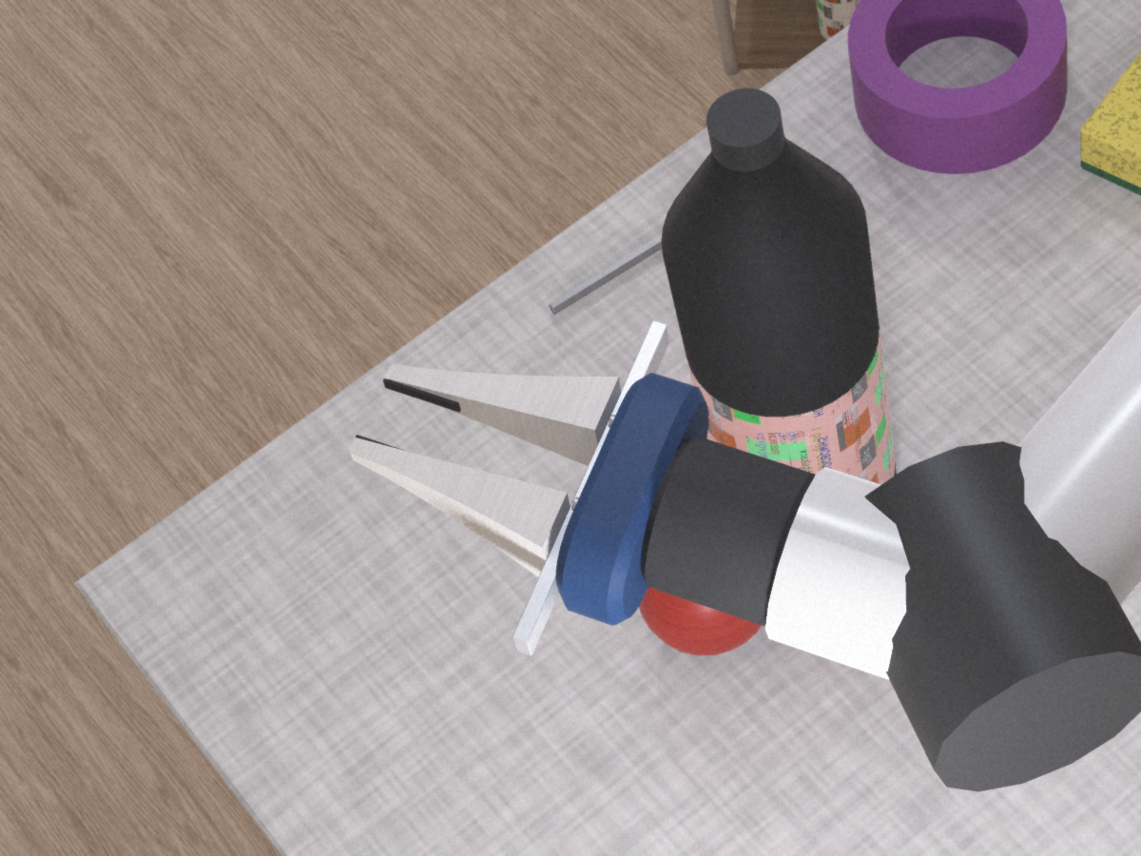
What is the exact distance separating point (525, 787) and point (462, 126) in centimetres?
149.3

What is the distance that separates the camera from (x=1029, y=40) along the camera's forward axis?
1.357m

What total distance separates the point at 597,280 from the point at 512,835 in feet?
1.040

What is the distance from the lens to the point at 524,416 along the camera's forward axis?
91.6 centimetres

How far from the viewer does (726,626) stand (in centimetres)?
120.9

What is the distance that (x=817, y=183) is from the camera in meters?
1.057

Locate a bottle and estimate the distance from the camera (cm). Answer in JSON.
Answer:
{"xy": [779, 298], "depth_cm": 106.3}

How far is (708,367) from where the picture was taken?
112.2 cm

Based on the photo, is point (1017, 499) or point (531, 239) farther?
point (531, 239)

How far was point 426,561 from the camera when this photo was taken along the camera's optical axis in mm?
1305

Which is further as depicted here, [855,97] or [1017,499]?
[855,97]

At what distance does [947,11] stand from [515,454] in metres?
0.347

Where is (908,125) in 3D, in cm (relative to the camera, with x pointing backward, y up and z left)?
(-135.5, 16.0, -17.9)

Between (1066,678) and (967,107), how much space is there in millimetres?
572

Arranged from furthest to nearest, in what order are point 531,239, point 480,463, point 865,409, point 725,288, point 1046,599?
point 531,239 → point 480,463 → point 865,409 → point 725,288 → point 1046,599

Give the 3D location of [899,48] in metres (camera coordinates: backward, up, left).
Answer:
(-1.413, 0.209, -0.182)

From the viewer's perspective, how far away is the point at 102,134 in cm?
271.6

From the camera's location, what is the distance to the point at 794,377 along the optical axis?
1106 mm
